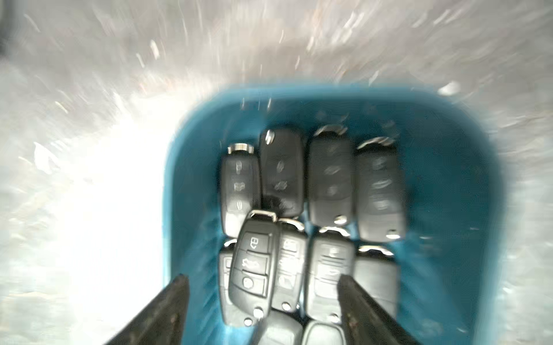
Q: Report the depth value at pixel (307,151). Answer in meters. Format: JSON
A: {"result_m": 0.140}
Q: Depth estimate for pixel (353,115), please. Answer in meters. Format: JSON
A: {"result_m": 0.120}
Q: Looking at this photo, what's the depth of pixel (421,196), in meters? Format: JSON
A: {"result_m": 0.127}
Q: Is the camera more than 0.07 metres away from pixel (204,262)? Format: JSON
A: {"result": true}
Q: Which of pixel (355,268) and pixel (221,316) is at the greater distance from the camera? Format: JSON
A: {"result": "pixel (221,316)"}
